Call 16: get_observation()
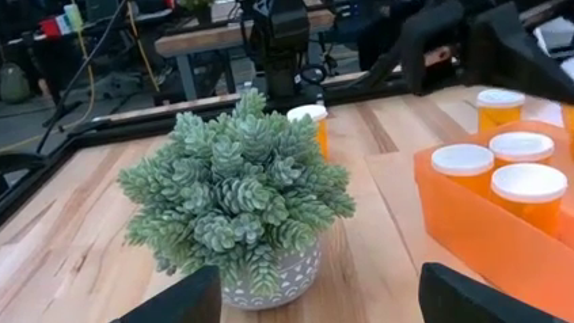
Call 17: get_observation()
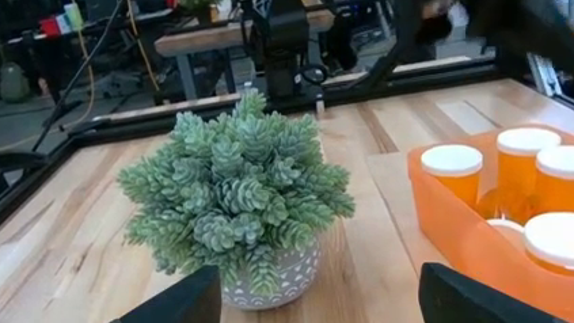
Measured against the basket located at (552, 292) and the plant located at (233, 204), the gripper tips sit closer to the plant.
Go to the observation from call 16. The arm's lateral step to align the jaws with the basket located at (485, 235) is 0.127 meters to the right.
